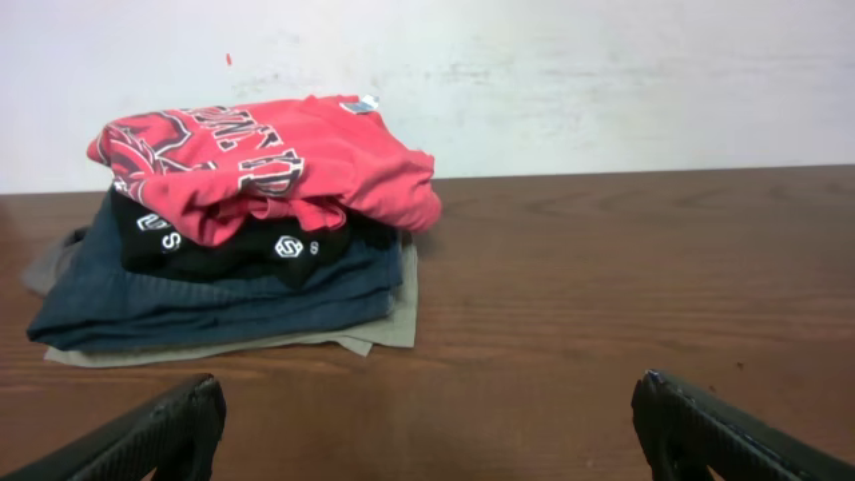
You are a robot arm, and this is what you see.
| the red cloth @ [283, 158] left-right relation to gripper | Left |
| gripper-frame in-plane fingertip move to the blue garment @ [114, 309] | Left 208 mm; down 93 mm |
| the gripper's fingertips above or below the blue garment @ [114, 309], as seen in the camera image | Below |
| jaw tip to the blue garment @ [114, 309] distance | 280 mm |
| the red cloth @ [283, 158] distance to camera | 308 mm |
